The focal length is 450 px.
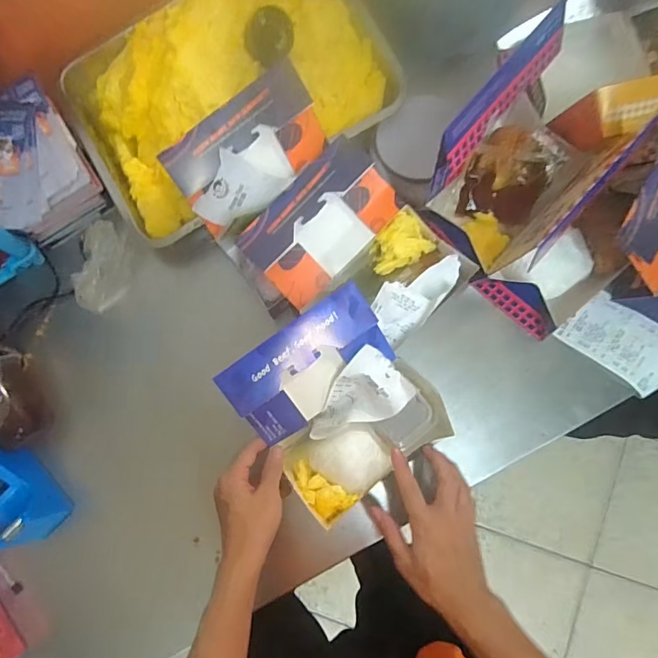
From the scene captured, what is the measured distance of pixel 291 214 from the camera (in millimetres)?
511

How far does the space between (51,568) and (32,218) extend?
0.45m

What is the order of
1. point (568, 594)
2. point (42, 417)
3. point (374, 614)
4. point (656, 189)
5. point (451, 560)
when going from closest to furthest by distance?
point (451, 560) → point (656, 189) → point (42, 417) → point (374, 614) → point (568, 594)

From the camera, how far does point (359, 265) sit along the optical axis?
548mm

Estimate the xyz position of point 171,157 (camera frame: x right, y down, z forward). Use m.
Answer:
(-0.171, -0.181, 0.481)

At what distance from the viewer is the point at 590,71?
1.958ft

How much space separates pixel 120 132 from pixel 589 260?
0.60m

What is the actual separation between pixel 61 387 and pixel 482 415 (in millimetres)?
532

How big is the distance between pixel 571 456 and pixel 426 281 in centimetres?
103.4

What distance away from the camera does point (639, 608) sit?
129.5 cm

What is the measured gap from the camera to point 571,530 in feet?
4.24

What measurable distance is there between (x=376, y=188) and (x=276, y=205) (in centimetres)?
11.5

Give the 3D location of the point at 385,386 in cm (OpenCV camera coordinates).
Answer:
(5.6, 6.2, 47.4)

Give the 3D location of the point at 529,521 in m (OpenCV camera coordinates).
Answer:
(0.555, 0.546, 1.281)

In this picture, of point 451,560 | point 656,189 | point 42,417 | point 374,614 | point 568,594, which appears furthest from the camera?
point 568,594

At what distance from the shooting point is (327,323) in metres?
0.46

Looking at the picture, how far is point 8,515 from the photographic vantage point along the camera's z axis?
47.2 centimetres

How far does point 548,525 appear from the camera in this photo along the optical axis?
50.62 inches

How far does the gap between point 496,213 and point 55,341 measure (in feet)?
1.88

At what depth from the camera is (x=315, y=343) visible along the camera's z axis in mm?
460

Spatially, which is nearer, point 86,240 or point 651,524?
point 86,240

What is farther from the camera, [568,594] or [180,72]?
[568,594]

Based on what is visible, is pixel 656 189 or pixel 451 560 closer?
pixel 451 560
